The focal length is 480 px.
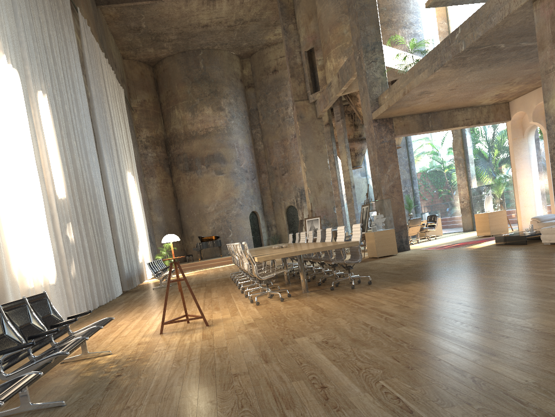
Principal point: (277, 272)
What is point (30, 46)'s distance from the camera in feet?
29.4

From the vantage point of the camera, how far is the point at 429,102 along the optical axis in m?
12.6

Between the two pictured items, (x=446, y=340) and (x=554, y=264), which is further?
(x=554, y=264)

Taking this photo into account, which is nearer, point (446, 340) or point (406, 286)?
point (446, 340)

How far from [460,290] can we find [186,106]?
76.2ft

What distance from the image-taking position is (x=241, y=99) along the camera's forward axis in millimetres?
27292

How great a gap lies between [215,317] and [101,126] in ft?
34.1

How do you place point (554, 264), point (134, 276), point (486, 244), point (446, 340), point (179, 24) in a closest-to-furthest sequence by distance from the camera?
point (446, 340)
point (554, 264)
point (486, 244)
point (134, 276)
point (179, 24)

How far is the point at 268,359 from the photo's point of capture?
13.6 feet

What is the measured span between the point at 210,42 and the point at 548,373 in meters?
26.1

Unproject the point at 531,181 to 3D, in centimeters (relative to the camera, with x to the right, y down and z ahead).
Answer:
(770, -278, 1445)

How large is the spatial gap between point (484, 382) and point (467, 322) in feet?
5.25

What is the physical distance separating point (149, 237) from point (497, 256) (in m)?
18.1

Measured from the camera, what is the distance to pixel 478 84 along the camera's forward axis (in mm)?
11438

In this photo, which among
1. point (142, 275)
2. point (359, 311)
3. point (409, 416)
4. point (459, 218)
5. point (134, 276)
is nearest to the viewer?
point (409, 416)

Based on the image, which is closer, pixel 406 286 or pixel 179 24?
pixel 406 286

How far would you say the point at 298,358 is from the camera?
3994mm

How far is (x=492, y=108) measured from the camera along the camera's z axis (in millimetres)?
14083

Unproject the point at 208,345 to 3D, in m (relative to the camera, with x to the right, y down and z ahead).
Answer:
(-0.73, 0.77, 5.09)

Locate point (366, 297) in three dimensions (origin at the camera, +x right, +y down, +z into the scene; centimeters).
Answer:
(123, 34, 660)

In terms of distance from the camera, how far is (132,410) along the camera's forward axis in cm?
332

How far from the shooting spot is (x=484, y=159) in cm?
3403

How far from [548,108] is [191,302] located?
6.95 metres
